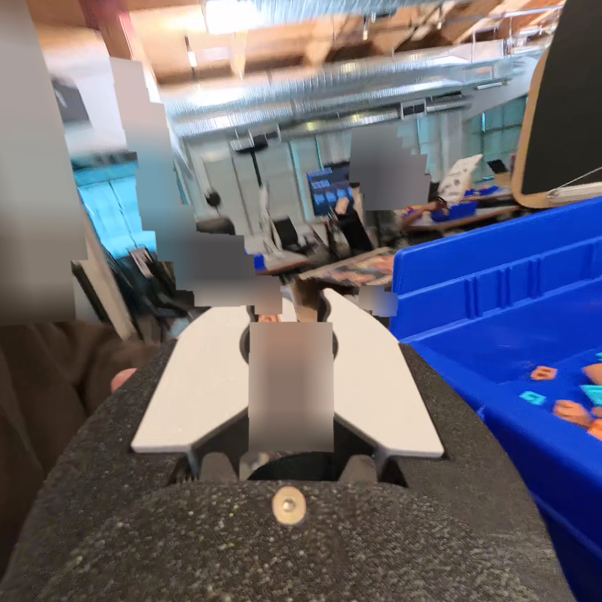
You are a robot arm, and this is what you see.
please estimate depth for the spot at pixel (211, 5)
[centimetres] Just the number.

212.1

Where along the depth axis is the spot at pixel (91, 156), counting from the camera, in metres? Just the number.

3.936

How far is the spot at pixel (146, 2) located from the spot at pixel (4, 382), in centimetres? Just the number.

357.5

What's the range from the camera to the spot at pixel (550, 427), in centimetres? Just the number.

9.4

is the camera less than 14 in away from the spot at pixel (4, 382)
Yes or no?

yes

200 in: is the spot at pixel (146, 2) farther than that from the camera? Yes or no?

no

